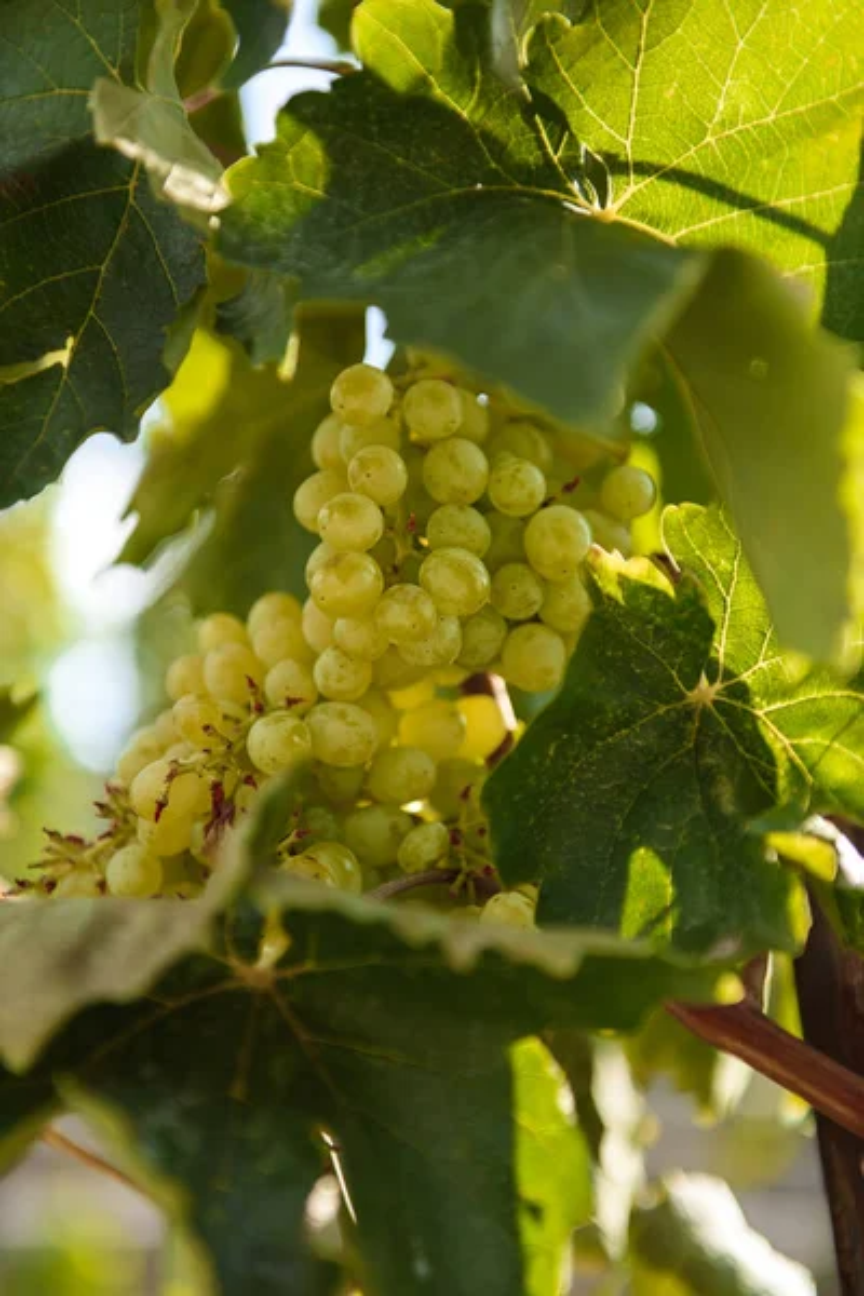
**Question:** What's the distance to the point at (50, 322) from the camera position? (in cm) Tell me briefly.
**Answer:** About 53.3cm from the camera.

**Question:** The grape bunch is how far from the camera? (in cm) Answer in a sentence.
**Answer:** It's 52.0cm away.

**Question:** Quick one: depth of the point at (685, 919)? (in cm) Tell me briefly.
**Answer:** 47.9cm or so.

**Question:** How much distance separates the camera from the point at (770, 754)? (in cm) Tell me briefly.
**Answer:** About 50.0cm from the camera.

